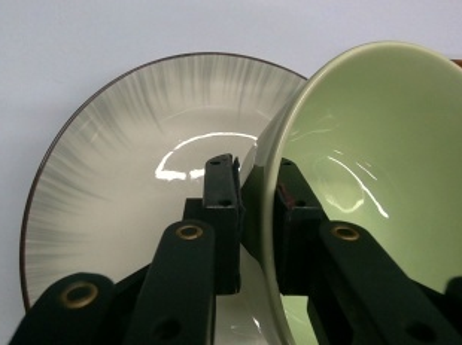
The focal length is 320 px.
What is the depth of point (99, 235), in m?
0.145
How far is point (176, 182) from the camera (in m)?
0.166
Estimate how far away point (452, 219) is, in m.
0.133
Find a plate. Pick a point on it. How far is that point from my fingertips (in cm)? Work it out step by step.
Where the fingertips would meet: at (243, 188), depth ≈ 11.4 cm
Plate: at (187, 110), depth ≈ 17.5 cm
Forward = object depth - fingertip depth = 17.5 - 11.4 = 6.1 cm
Right of the fingertips ≈ -2.5 cm
Down from the fingertips ≈ -3.8 cm
Distance = √(forward² + right² + down²) = √(6.1² + (-2.5)² + (-3.8)²) = 7.6 cm
